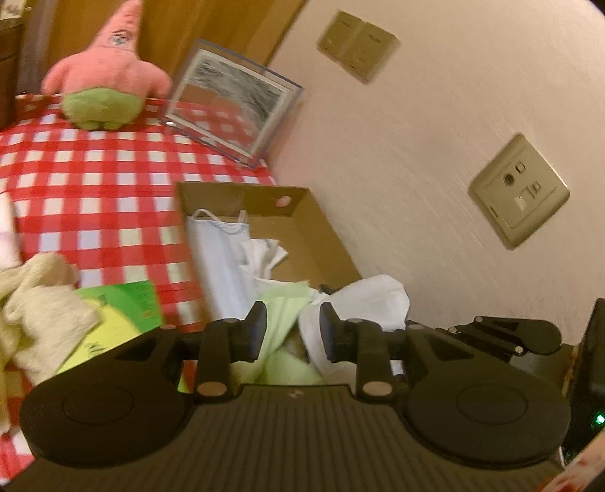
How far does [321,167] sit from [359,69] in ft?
0.566

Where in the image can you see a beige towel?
[38,307]

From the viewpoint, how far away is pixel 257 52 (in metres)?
0.534

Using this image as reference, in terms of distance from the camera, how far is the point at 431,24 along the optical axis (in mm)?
262

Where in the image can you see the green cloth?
(282,314)

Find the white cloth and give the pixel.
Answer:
(371, 295)

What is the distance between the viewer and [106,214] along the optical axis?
30.6cm

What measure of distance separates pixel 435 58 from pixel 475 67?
59 mm

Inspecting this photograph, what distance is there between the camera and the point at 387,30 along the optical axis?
32.2 cm

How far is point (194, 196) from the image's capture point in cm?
34.4

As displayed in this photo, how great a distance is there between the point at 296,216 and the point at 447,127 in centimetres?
27.5

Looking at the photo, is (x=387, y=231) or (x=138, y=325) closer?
(x=138, y=325)

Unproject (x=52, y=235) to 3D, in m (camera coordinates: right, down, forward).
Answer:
(-0.290, -0.005, 0.245)

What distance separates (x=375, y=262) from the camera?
14.46 inches

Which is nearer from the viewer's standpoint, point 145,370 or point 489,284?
point 145,370

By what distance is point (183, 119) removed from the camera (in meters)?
0.465

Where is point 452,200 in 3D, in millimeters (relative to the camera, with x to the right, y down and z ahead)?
(176, -44, 278)

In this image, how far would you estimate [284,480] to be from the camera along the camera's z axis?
0.114ft

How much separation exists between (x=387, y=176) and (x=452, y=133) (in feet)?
0.345
